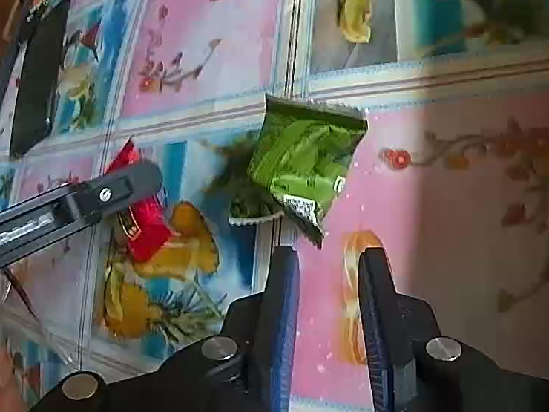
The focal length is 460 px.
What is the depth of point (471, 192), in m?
0.167
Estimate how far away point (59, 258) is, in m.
0.283
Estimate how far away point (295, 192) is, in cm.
16.8
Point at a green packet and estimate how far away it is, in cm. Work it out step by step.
Position in the image: (306, 142)
Endpoints: (256, 146), (344, 181)
Apparent span = √((344 - 256)² + (181 - 146)²) = 95 px
True span ≈ 3.8 cm
Depth = focal length · true span / apparent span = 460 · 3.8 / 95 = 18.4 cm
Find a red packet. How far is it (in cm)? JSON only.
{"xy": [145, 230], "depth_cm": 23.0}
